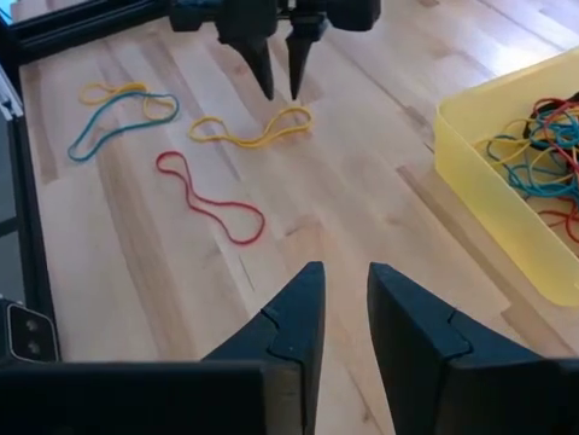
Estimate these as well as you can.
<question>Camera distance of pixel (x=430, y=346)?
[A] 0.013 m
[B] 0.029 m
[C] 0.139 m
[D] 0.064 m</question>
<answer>[D] 0.064 m</answer>
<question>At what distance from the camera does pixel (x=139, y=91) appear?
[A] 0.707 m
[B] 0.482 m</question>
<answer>[B] 0.482 m</answer>
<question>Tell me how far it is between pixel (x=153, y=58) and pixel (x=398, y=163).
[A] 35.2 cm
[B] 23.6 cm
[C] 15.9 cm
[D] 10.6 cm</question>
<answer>[A] 35.2 cm</answer>
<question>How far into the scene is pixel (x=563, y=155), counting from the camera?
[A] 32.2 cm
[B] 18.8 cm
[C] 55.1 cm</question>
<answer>[A] 32.2 cm</answer>
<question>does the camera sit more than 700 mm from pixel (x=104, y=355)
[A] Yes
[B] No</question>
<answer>[B] No</answer>
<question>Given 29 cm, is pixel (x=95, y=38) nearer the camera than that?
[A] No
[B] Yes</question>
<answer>[A] No</answer>
